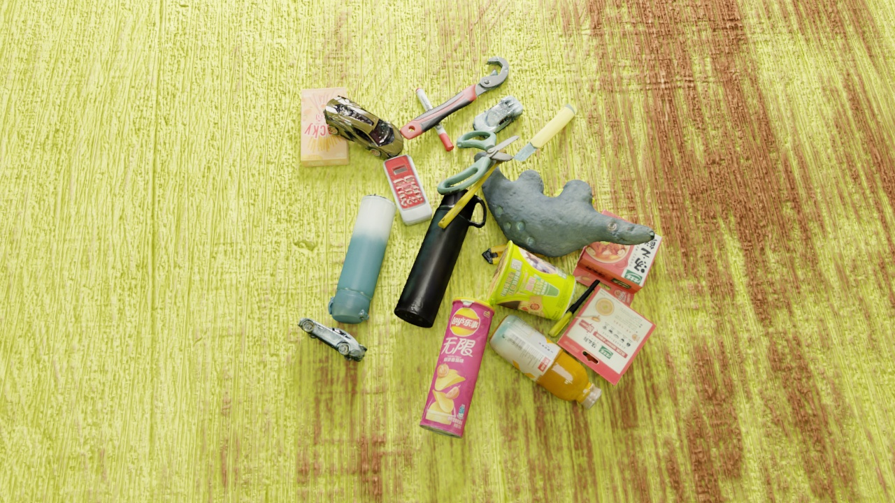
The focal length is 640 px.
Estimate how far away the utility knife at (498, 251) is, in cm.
111.4
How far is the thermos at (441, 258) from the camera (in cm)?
107.5
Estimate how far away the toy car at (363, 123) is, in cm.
117.0
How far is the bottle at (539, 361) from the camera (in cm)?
101.3
